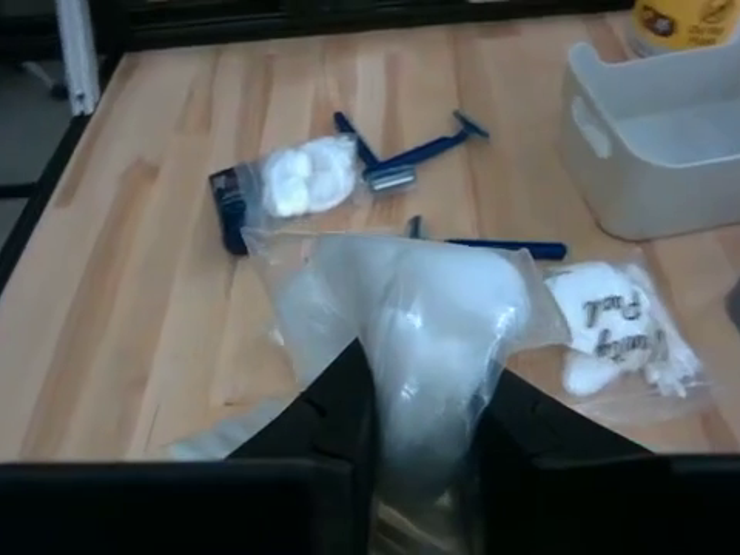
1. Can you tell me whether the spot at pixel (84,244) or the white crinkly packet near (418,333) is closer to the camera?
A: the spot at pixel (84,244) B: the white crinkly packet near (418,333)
B: the white crinkly packet near (418,333)
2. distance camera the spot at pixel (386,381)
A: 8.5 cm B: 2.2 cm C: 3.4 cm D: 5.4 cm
A: 8.5 cm
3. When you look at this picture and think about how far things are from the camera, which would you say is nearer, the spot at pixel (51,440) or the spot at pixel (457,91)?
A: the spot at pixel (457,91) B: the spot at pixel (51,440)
B: the spot at pixel (51,440)
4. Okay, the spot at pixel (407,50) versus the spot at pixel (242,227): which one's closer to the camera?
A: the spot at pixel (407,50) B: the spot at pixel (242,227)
B: the spot at pixel (242,227)
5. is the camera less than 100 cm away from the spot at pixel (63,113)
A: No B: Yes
B: Yes
